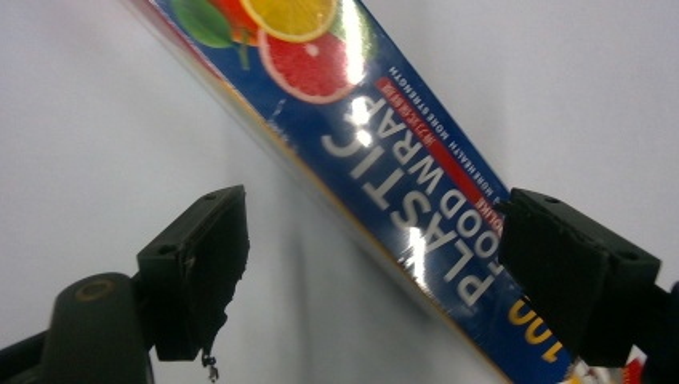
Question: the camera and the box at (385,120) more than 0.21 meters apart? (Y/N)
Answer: N

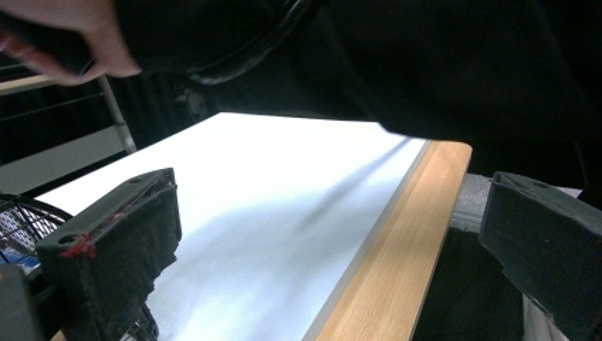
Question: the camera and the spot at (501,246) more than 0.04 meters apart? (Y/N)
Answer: Y

